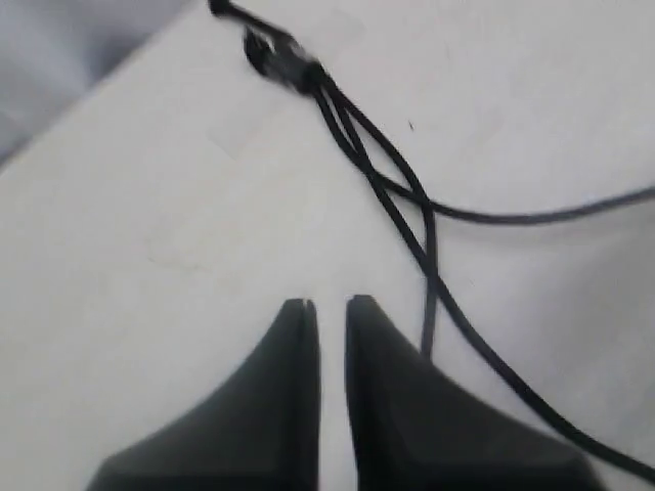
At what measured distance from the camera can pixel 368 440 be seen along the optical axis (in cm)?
7.4

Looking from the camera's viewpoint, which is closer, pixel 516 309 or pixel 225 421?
pixel 225 421

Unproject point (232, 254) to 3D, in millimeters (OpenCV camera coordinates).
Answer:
(-62, 21, 337)

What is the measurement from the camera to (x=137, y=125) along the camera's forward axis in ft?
1.299

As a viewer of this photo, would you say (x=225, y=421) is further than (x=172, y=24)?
No

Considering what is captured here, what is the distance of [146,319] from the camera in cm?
33.1

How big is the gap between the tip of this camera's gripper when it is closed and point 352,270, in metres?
0.197

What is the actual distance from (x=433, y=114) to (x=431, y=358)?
164 millimetres

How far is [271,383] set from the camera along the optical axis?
7.8 cm

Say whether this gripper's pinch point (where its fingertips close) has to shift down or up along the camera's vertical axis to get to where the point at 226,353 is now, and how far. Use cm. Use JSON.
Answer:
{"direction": "down", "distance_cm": 4.9}

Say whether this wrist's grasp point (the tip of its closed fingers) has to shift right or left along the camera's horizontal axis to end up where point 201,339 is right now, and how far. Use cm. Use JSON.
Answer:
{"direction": "left", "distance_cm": 8.0}

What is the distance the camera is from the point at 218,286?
0.331 meters

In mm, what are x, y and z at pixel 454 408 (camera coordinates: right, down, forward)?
(18, 25, 69)

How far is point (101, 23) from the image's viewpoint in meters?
0.390

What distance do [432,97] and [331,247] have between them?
0.419 ft

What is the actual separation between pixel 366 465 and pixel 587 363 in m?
0.235

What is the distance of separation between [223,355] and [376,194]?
141mm

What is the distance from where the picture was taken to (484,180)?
1.054 feet

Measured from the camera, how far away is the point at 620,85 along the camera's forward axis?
32.8 cm

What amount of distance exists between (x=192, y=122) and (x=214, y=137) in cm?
2.4

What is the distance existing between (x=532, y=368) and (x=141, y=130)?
319 mm

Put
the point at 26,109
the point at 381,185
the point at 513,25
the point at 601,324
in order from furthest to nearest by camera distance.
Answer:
the point at 26,109 > the point at 513,25 > the point at 381,185 > the point at 601,324

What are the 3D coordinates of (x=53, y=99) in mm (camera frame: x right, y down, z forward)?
(-212, -96, 398)

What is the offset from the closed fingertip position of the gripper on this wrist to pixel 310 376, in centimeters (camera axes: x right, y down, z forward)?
(-0.5, -0.2, -2.1)

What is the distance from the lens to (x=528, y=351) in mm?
277

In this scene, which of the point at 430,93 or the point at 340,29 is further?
the point at 340,29

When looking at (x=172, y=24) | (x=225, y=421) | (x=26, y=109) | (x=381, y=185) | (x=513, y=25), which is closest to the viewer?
(x=225, y=421)
